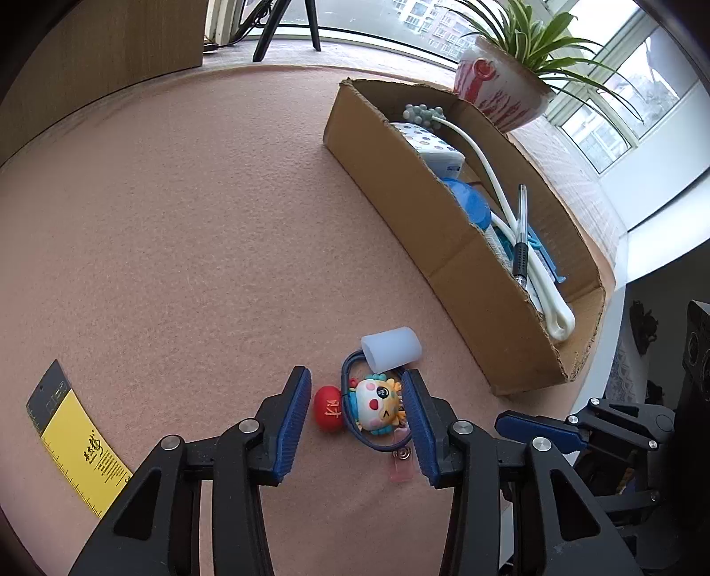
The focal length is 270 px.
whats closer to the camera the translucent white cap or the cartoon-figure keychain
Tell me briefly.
The cartoon-figure keychain is in front.

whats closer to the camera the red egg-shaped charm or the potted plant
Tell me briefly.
The red egg-shaped charm is in front.

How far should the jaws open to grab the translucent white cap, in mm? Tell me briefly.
Maybe 21 mm.

